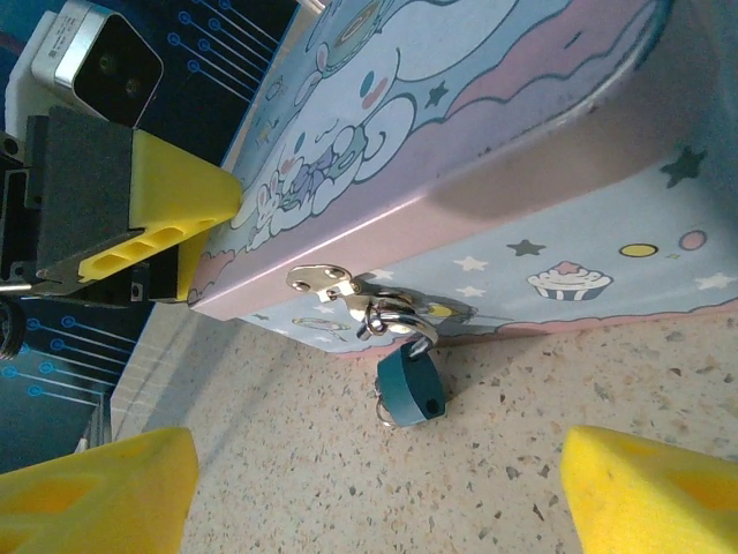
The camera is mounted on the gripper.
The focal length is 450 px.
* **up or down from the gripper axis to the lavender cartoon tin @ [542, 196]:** up
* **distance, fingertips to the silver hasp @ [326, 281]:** 45 mm
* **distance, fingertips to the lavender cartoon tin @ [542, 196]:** 59 mm
